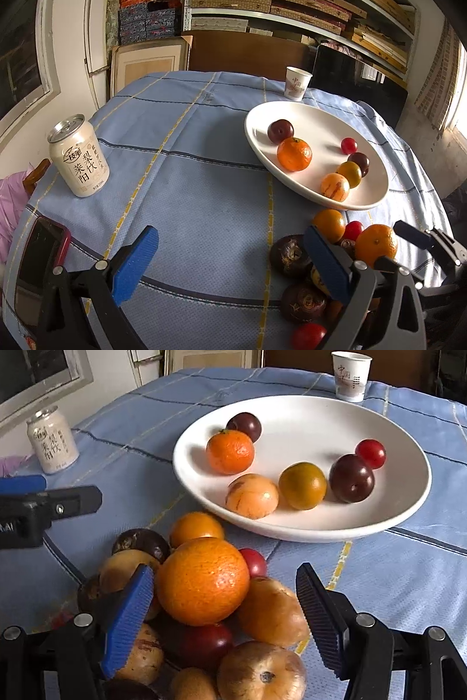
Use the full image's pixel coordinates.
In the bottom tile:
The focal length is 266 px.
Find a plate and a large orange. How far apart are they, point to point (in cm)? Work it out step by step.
Plate: at (409, 448), depth ≈ 23.1 cm
Large orange: at (203, 581), depth ≈ 11.3 cm
Gap in the image plane ≈ 22.7 cm
Depth gap = 23.1 - 11.3 = 11.8 cm
Total distance = √(gap in the image plane² + depth gap²) = √(22.7² + 11.8²) = 25.6 cm
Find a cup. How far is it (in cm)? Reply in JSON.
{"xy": [350, 375], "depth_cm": 38.2}
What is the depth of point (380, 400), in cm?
40.5
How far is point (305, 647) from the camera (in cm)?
13.7
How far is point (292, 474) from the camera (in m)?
0.197
